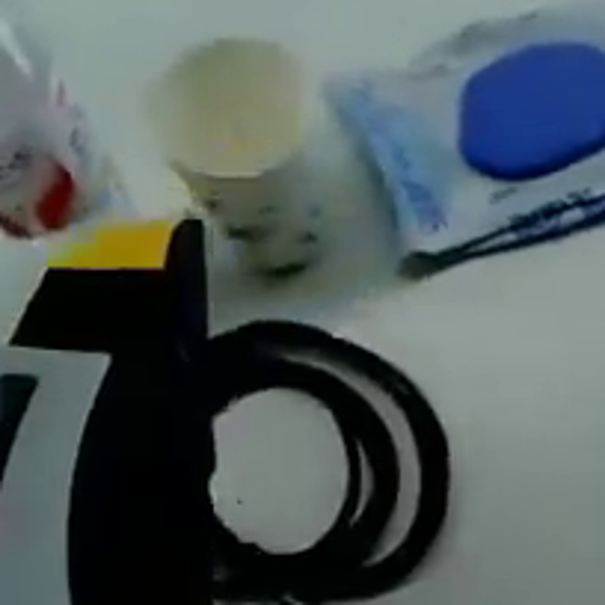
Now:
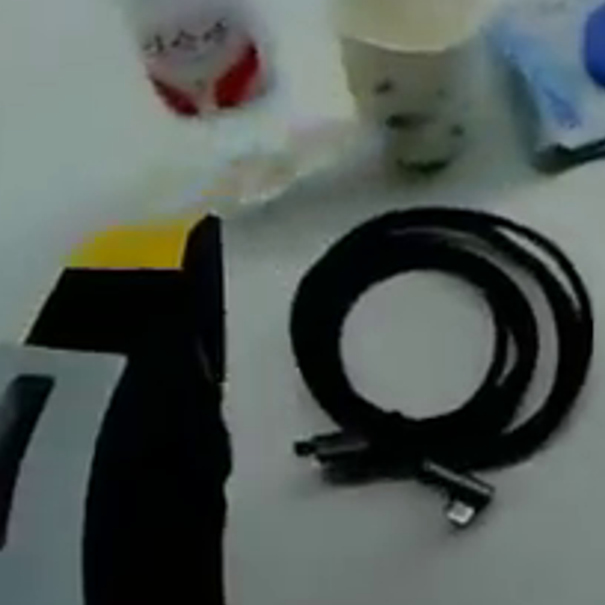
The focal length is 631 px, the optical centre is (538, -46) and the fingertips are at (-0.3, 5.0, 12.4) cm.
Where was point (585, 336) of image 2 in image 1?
[444, 472]
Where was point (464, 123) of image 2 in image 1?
[314, 228]
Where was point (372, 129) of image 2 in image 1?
[219, 234]
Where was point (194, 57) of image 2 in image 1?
[6, 186]
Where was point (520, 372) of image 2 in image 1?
[377, 506]
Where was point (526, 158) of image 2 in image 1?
[389, 261]
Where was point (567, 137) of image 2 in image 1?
[430, 242]
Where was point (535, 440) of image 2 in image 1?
[398, 573]
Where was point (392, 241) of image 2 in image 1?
[244, 360]
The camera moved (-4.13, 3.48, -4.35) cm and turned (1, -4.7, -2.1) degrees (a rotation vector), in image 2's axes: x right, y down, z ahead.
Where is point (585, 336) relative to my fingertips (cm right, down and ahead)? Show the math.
Same point in image 1: (444, 472)
Lens distortion: too large to triangulate
Depth ≈ 19.7 cm
Right of the camera ≈ 1.7 cm
Down from the camera ≈ 13.8 cm
From the fingertips = (right, down, depth) − fingertips = (1.7, 13.8, 19.7) − (-0.3, 5.0, 12.4) = (2.0, 8.8, 7.3) cm
Between the fingers? no
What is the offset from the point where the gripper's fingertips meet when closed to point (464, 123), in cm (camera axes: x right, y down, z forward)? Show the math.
Same point in image 1: (314, 228)
Lens distortion: too large to triangulate
Depth ≈ 27.3 cm
Right of the camera ≈ -3.3 cm
Down from the camera ≈ 7.5 cm
From the fingertips = (right, down, depth) − fingertips = (-3.3, 7.5, 27.3) − (-0.3, 5.0, 12.4) = (-3.0, 2.5, 14.9) cm
Between the fingers? no
